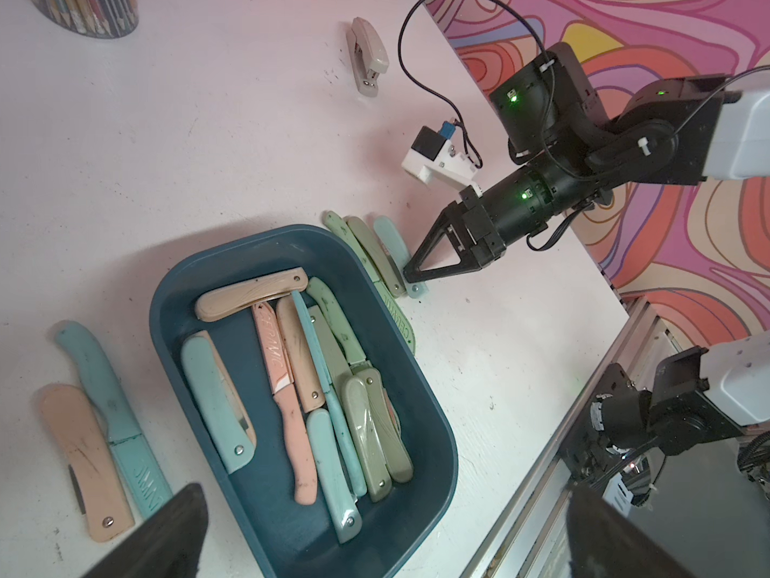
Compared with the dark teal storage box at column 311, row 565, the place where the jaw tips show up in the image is higher.
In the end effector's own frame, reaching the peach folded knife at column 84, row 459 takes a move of 186 millimeters left, 98 millimeters down and 98 millimeters forward.
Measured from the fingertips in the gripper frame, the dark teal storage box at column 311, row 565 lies 50 millimeters left, 191 millimeters down and 90 millimeters forward.
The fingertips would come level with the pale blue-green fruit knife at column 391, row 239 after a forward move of 333 millimeters.
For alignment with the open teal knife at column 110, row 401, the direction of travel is left.
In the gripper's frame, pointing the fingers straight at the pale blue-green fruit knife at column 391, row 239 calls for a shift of 13 millimeters right and 40 millimeters down.
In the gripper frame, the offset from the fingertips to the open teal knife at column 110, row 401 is 181 millimeters left, 78 millimeters down and 124 millimeters forward.
